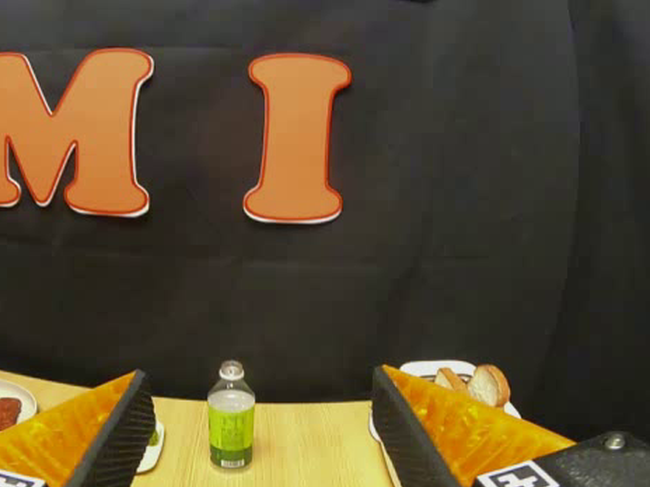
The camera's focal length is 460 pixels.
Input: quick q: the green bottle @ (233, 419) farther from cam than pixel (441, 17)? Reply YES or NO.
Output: NO
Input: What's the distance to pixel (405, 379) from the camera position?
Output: 5.8 inches
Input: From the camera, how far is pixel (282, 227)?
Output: 27.6 inches
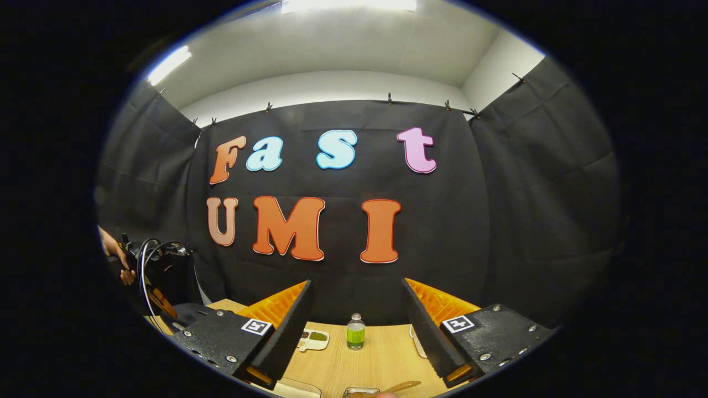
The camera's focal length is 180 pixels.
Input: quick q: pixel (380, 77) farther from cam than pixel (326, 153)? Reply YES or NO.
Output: YES
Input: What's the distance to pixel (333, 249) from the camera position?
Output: 27.4 inches
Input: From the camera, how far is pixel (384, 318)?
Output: 24.5 inches
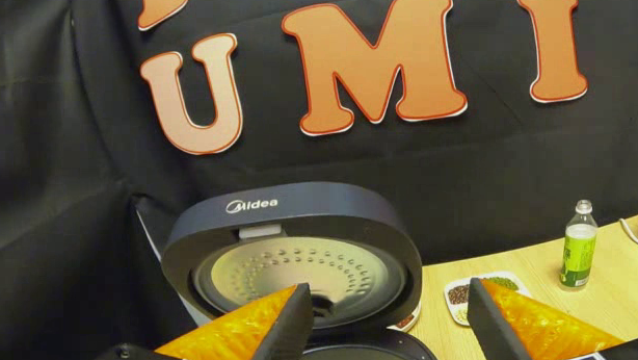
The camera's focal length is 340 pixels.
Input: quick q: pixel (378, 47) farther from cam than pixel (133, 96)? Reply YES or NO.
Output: NO
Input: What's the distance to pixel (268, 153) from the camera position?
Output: 31.4 inches
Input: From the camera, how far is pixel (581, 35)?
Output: 19.7 inches
